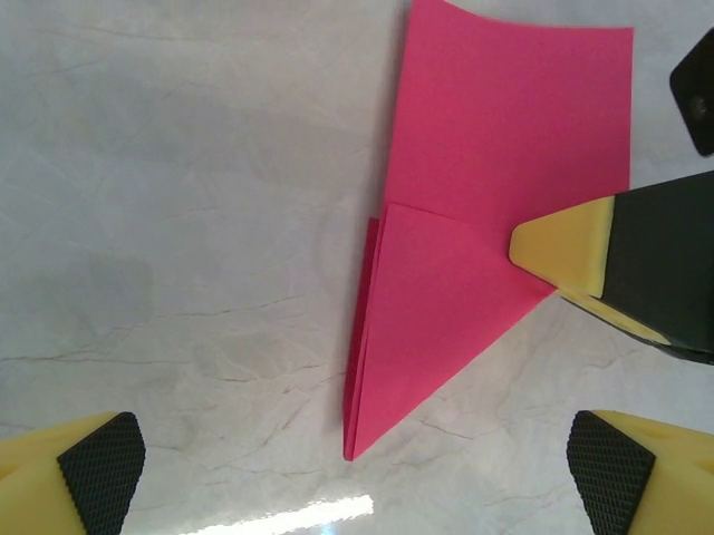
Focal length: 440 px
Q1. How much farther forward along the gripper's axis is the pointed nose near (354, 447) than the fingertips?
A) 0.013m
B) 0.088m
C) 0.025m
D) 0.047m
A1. D

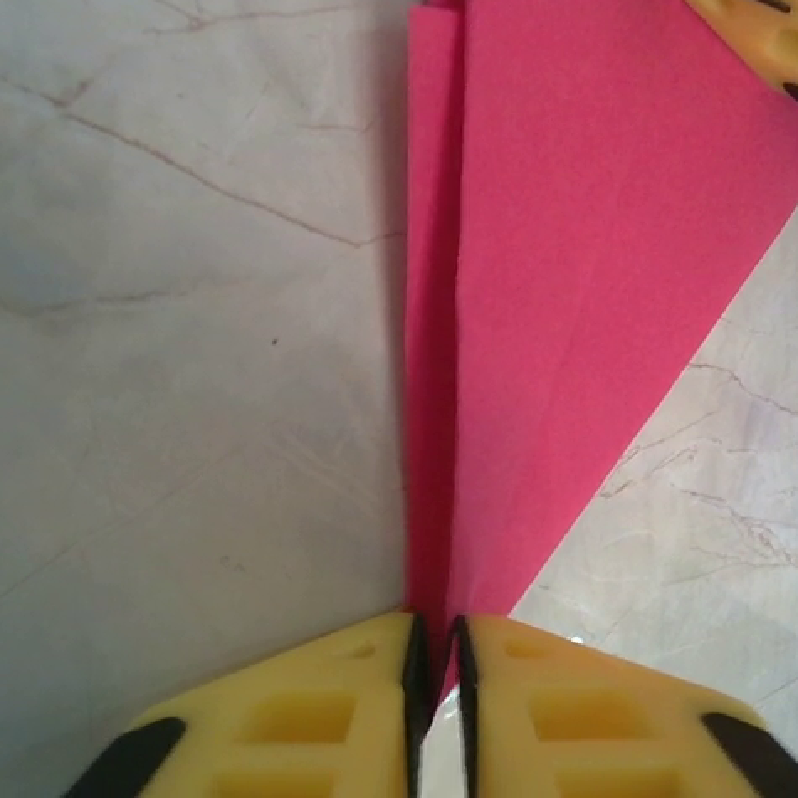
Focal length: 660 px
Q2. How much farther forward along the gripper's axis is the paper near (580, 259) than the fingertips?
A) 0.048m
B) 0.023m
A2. B

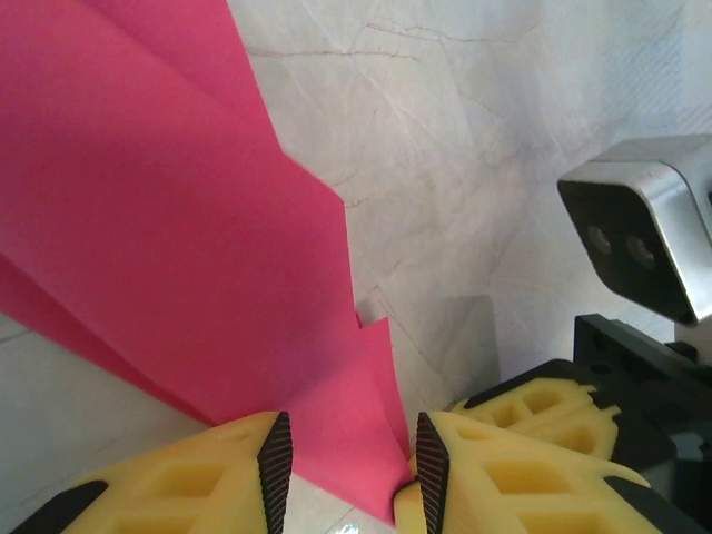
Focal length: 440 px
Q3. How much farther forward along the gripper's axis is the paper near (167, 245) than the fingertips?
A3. 0.008m

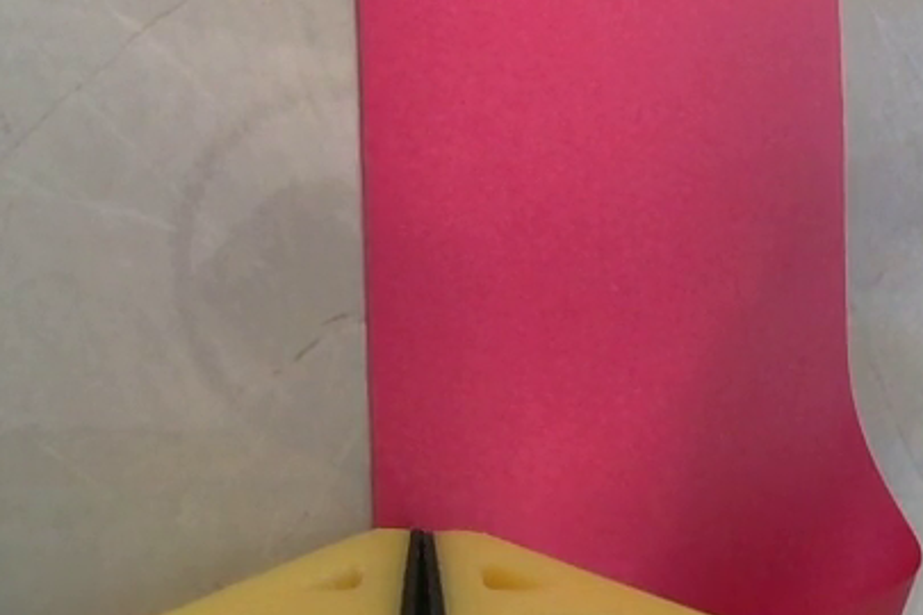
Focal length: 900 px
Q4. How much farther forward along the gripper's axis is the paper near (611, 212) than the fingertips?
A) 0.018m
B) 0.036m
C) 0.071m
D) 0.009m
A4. B

